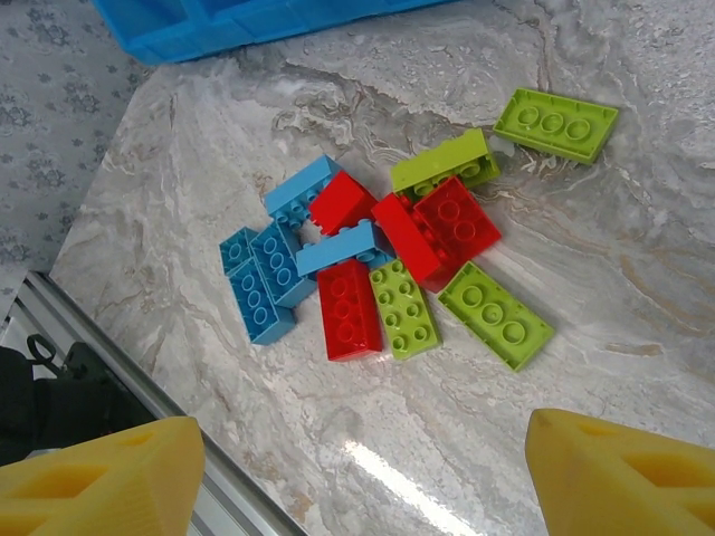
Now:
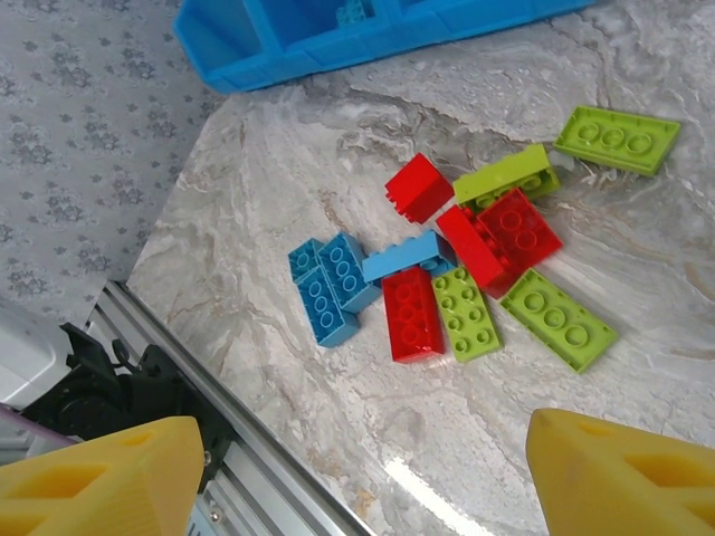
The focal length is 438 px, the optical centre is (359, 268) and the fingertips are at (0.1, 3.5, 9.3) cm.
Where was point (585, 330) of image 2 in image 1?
[523, 326]
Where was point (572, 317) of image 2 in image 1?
[510, 313]
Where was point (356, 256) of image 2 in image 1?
[291, 247]
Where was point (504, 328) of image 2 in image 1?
[443, 324]
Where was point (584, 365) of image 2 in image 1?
[522, 363]
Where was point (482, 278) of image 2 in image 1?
[419, 273]
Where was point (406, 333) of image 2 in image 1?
[341, 330]
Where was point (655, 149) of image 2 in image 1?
[593, 135]
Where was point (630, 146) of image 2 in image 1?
[569, 133]
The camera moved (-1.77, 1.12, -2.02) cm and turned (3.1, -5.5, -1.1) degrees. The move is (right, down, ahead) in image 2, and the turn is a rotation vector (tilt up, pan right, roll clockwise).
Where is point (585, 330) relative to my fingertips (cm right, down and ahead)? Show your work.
In image 1: (523, 326)
Lens distortion: small
Corrected for the turn = (523, 326) rotated by (-3.1, 5.5, 1.1) degrees = (573, 357)
Parallax in y = 357 − 330 = 27 px
Pixels from centre = 357 − 268 = 89 px
Depth = (focal length × move down − pixels from centre × move ahead) ÷ parallax = (438 × 1.12 − 89 × (-2.02)) ÷ 27 = (490.56 − (-179.78)) ÷ 27 = 670.34 ÷ 27 = 24.8 cm
Right of the camera ≈ 12.9 cm
Down from the camera ≈ 3.6 cm
From the fingertips = (right, down, depth) − fingertips = (12.9, 3.6, 24.8) − (0.1, 3.5, 9.3) = (12.8, 0.1, 15.5) cm
Between the fingers? no
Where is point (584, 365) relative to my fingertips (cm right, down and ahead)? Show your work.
In image 1: (522, 363)
Lens distortion: small
Corrected for the turn = (522, 363) rotated by (-3.1, 5.5, 1.1) degrees = (572, 396)
Parallax in y = 396 − 365 = 31 px
Pixels from centre = 396 − 268 = 128 px
Depth = (focal length × move down − pixels from centre × move ahead) ÷ parallax = (438 × 1.12 − 128 × (-2.02)) ÷ 31 = (490.56 − (-258.56)) ÷ 31 = 749.12 ÷ 31 = 24.2 cm
Right of the camera ≈ 12.6 cm
Down from the camera ≈ 5.4 cm
From the fingertips = (right, down, depth) − fingertips = (12.6, 5.4, 24.2) − (0.1, 3.5, 9.3) = (12.5, 1.9, 14.9) cm
Between the fingers? no
